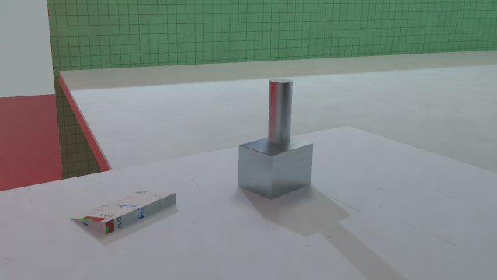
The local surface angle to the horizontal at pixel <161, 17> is 90 deg.
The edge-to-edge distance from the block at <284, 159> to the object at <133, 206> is 3.0 inches.
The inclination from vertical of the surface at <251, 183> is 0 deg.
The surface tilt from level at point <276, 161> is 90 deg.
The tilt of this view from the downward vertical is 73 deg.
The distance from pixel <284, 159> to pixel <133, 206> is 6.0 inches.
